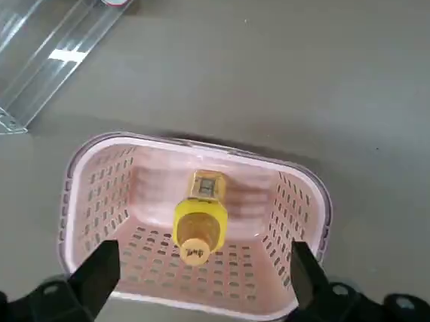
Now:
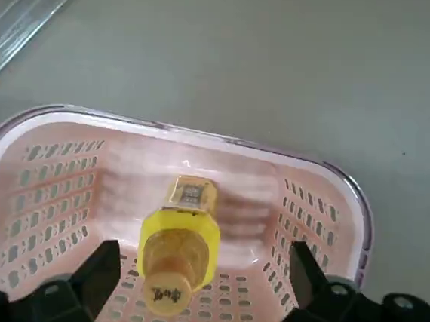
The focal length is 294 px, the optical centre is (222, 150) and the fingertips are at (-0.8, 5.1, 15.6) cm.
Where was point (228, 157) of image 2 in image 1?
[232, 161]
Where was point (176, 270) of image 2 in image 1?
[200, 238]
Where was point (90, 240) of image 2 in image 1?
[130, 220]
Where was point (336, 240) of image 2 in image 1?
[309, 218]
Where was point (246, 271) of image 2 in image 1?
[249, 242]
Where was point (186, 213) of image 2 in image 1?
[204, 202]
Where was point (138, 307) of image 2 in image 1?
[173, 257]
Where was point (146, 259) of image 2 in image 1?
[179, 231]
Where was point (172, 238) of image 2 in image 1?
[196, 218]
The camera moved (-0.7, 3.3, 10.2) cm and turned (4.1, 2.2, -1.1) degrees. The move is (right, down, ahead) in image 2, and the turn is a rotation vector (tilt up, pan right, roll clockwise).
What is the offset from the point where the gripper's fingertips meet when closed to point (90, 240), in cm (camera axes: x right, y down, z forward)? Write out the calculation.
In image 1: (130, 220)
Lens distortion: small
Without the rotation = (130, 220) rotated by (-4.1, -2.2, 1.1) degrees = (114, 242)
Parallax in x = 114 − 90 = 24 px
Pixels from centre = 114 − 222 = -108 px
Depth = (focal length × move right − pixels from centre × move ahead) / parallax = (294 × (-0.7) − (-108) × 10.2) / 24 = (-205.8 − (-1101.6)) / 24 = 895.8 / 24 = 37.3 cm
Right of the camera ≈ -16.9 cm
Down from the camera ≈ 11.5 cm
From the fingertips = (right, down, depth) − fingertips = (-16.9, 11.5, 37.3) − (-0.8, 5.1, 15.6) = (-16.1, 6.4, 21.7) cm
Between the fingers? no
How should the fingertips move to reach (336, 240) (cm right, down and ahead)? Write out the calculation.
In image 1: (309, 218)
Lens distortion: small
Without the rotation = (309, 218) rotated by (-4.1, -2.2, 1.1) degrees = (297, 241)
Parallax in x = 297 − 336 = -39 px
Pixels from centre = 297 − 222 = 75 px
Depth = (focal length × move right − pixels from centre × move ahead) / parallax = (294 × (-0.7) − 75 × 10.2) / (-39) = (-205.8 − 765) / (-39) = -970.8 / (-39) = 24.9 cm
Right of the camera ≈ 9.8 cm
Down from the camera ≈ 7.7 cm
From the fingertips = (right, down, depth) − fingertips = (9.8, 7.7, 24.9) − (-0.8, 5.1, 15.6) = (10.6, 2.6, 9.3) cm
Between the fingers? no
